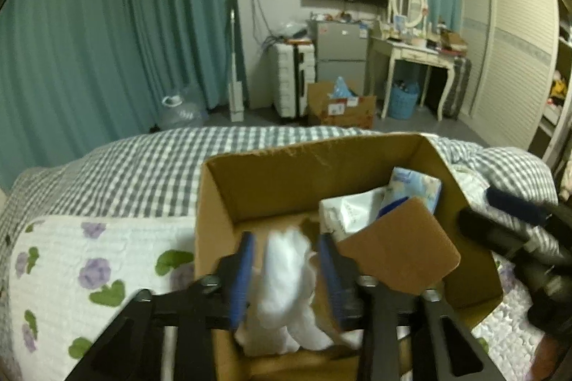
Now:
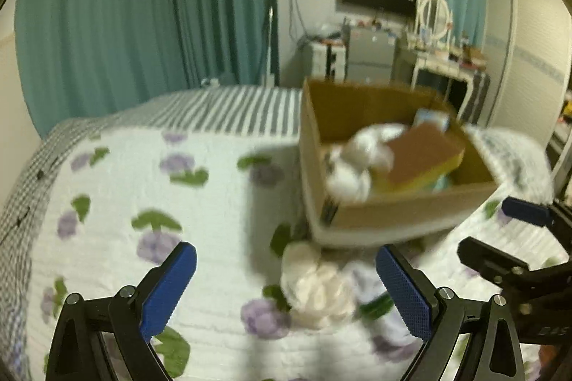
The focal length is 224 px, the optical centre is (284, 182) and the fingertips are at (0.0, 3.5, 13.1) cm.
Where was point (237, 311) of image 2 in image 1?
out of view
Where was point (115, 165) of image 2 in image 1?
[44, 274]
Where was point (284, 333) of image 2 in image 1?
out of view
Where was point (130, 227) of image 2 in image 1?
[68, 355]
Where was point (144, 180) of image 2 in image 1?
[69, 297]
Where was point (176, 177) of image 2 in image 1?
[95, 294]
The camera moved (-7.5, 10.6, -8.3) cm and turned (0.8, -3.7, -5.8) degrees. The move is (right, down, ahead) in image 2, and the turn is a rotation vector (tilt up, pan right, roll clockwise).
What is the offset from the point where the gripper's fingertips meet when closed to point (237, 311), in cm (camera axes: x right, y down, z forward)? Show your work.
Match in image 1: out of view, so can't triangulate
Depth by eye ≈ 16.9 cm
Right of the camera ≈ -4.1 cm
Down from the camera ≈ 11.3 cm
Offset = (right, down, depth) − fingertips = (-4.1, 11.3, 16.9) − (0.0, 3.5, 13.1) = (-4.1, 7.8, 3.8) cm
Between the fingers? no
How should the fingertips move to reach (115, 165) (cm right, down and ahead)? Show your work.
Match in image 1: (44, 274)
Lens distortion: too large to triangulate
Depth by eye ≈ 22.8 cm
Right of the camera ≈ -21.9 cm
Down from the camera ≈ -2.2 cm
Offset = (right, down, depth) − fingertips = (-21.9, -2.2, 22.8) − (0.0, 3.5, 13.1) = (-21.9, -5.7, 9.7) cm
Between the fingers? no
